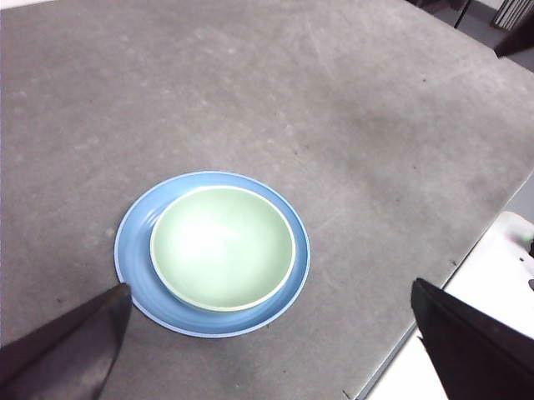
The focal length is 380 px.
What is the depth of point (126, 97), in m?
0.556
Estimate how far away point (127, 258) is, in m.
0.380
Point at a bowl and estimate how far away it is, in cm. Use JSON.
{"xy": [223, 242], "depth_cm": 41.8}
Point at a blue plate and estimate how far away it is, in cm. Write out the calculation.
Position in the image: (154, 300)
Opposite edges: (114, 255), (309, 255)
Size in the image = 309 − 114 = 195 px
True size ≈ 19.9 cm
Depth = focal length × true size / size in the image = 380 × 19.9 / 195 = 38.8 cm
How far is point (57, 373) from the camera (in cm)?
8.7
